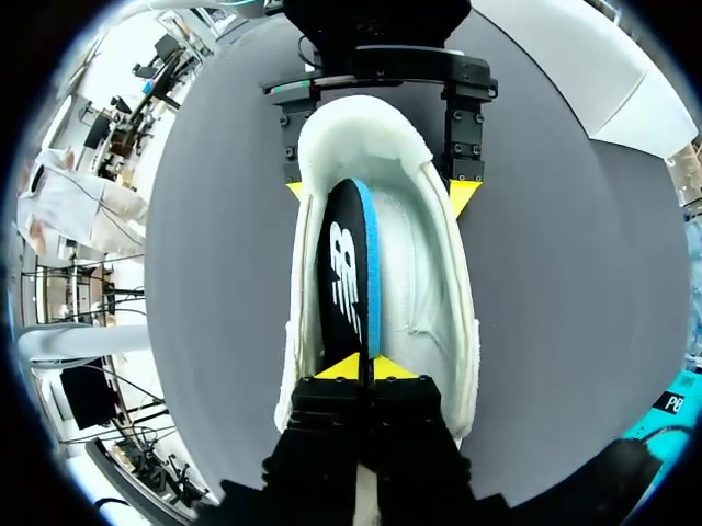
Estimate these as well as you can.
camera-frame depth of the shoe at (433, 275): 11 cm.
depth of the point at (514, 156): 16 cm.
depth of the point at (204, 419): 21 cm.
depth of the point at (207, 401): 21 cm.
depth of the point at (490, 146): 16 cm.
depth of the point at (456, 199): 13 cm.
